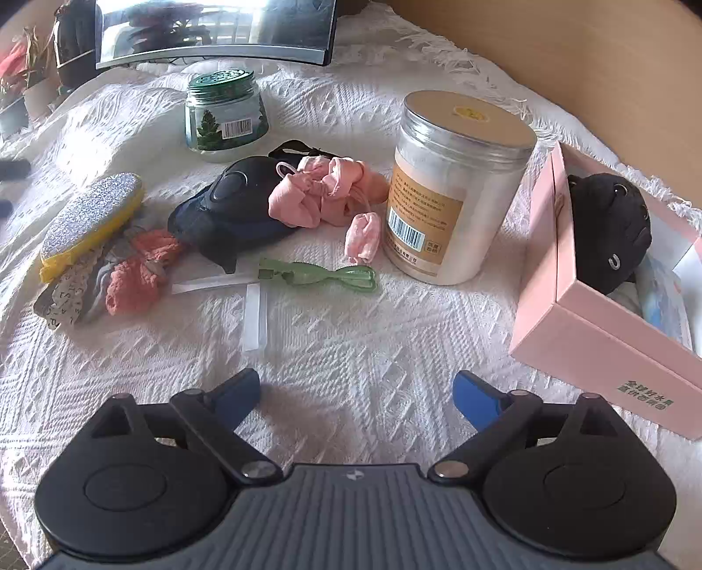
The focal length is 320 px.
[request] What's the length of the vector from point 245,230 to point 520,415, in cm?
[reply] About 18.5 cm.
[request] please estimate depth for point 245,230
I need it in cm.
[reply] Somewhere near 20.0 cm.
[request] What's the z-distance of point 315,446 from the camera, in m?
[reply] Point 315,446 sits about 0.138 m away.
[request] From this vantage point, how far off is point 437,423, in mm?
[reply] Maybe 147 mm.
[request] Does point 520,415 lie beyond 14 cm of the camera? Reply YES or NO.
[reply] NO
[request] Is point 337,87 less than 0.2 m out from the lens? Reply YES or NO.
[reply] NO
